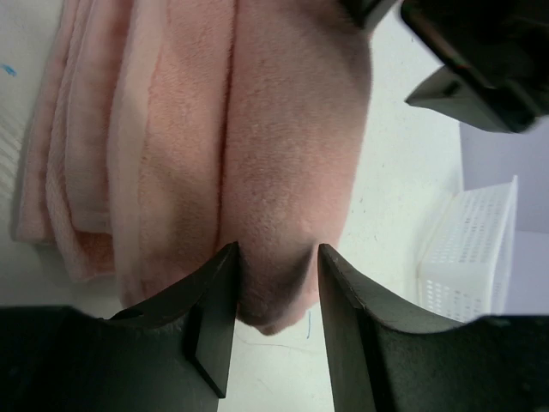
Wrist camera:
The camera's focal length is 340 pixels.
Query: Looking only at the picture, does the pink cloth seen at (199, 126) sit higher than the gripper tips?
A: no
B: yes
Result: B
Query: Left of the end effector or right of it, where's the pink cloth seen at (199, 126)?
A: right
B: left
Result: B
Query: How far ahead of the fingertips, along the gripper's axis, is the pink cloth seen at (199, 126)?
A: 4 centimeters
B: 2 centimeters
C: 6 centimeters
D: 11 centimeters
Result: A
